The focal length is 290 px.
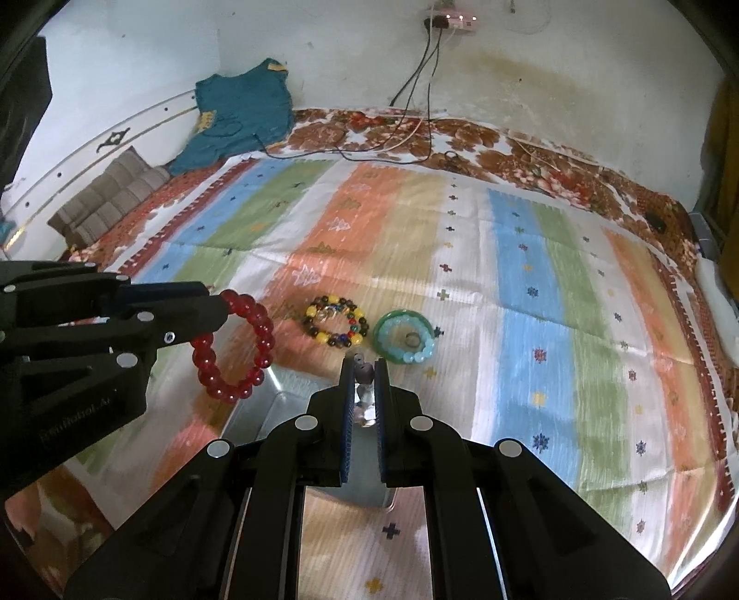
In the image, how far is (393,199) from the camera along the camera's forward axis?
0.531m

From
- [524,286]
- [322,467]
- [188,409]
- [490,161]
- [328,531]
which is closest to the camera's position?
[322,467]

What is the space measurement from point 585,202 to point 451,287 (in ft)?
1.994

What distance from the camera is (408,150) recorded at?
0.703 meters

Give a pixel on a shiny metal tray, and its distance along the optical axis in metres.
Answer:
(295, 396), 0.266 metres

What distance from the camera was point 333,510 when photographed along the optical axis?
19.8cm

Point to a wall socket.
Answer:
(450, 19)

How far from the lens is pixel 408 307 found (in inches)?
14.14

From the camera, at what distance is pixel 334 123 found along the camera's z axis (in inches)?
31.99

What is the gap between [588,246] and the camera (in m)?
0.473

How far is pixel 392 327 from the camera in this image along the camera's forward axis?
13.31 inches

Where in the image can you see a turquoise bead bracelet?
(418,344)

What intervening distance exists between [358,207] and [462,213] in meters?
0.198

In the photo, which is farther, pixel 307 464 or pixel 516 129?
pixel 516 129

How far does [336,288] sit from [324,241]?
105 mm

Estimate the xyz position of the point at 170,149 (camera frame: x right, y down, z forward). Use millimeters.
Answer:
(-735, -566, 752)

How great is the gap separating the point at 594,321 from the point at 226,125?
109.6 centimetres

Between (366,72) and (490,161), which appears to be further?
(366,72)

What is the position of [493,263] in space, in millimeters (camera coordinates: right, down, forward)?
(197, -61, 417)

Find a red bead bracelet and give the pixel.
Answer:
[233,346]

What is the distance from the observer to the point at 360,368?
12.1 cm
